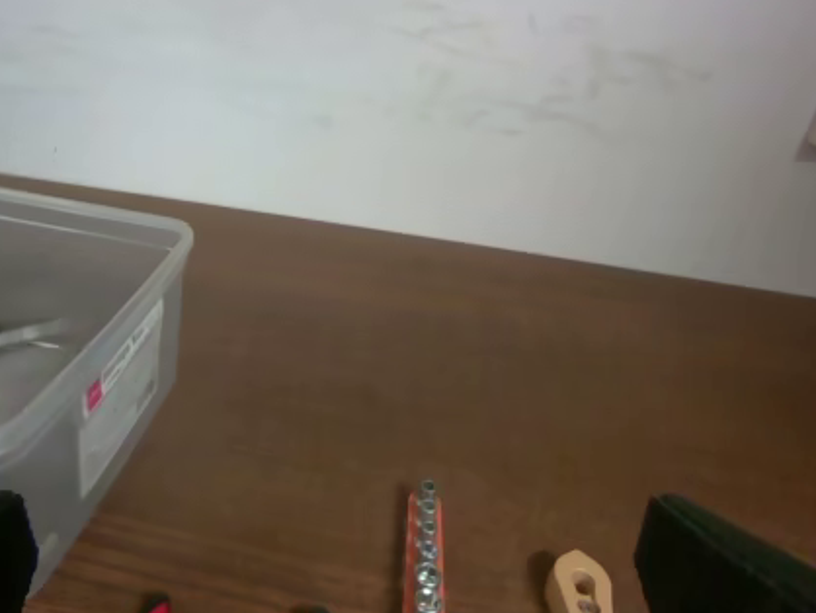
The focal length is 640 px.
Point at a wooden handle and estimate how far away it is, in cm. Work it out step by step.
Location: (580, 588)
Edge pixels: (548, 603), (610, 596)
Apparent size = √((610 - 548)² + (603 - 596)²) = 62 px
True size ≈ 2.6 cm
Depth = focal length × true size / apparent size = 640 × 2.6 / 62 = 26.8 cm
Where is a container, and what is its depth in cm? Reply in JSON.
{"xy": [24, 422], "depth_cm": 20.7}
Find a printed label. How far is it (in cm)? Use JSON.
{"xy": [120, 391], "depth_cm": 27.9}
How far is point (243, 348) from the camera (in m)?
0.43
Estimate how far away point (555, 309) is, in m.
0.53
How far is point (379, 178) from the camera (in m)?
0.61
